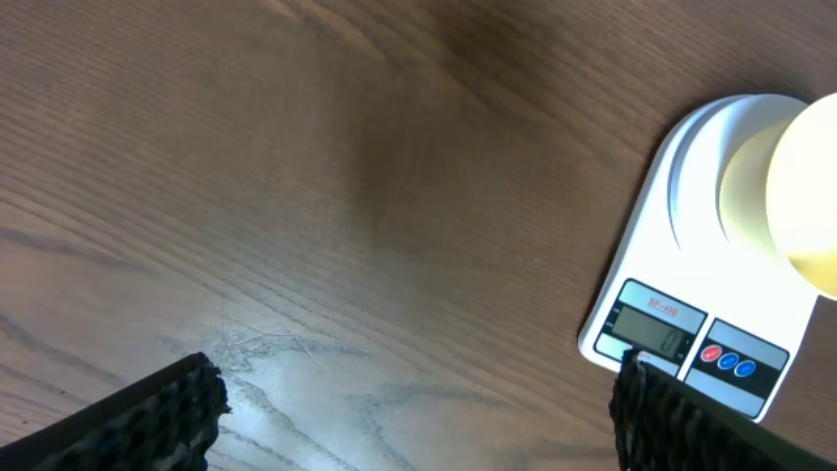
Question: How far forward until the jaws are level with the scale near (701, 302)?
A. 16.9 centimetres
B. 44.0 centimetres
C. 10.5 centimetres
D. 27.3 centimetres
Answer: A

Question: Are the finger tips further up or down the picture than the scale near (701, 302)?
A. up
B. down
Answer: B

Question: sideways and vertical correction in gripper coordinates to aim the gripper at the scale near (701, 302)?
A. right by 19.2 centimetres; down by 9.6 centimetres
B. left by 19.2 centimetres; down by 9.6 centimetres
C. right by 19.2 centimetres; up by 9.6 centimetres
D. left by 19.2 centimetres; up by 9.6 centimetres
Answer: A

